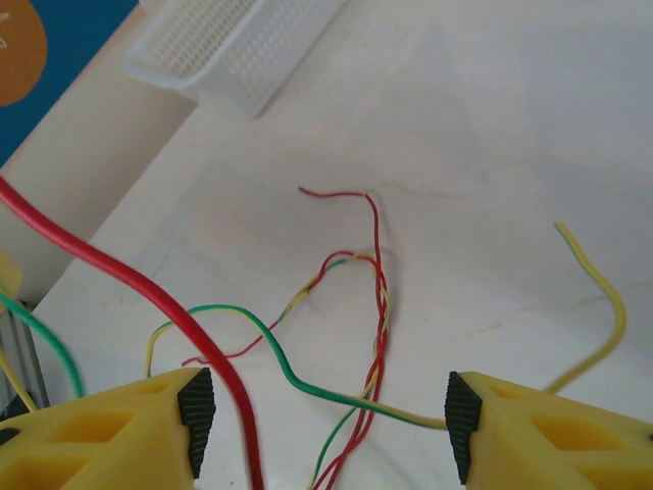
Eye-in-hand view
**Question:** What's the camera depth reading for the point at (167,187), in m? Roughly is fine.
**Answer:** 0.55 m from the camera.

**Question:** Would you say the point at (406,317) sits under 0.1 m away from the camera? Return a boolean.
**Answer:** false

**Question:** Find the depth of the point at (612,23). (Unit: m) Roughly is fine.
**Answer:** Around 0.32 m.

**Question:** From the camera's viewpoint, is the point at (193,430) closer in than the point at (70,393)? Return a boolean.
**Answer:** true

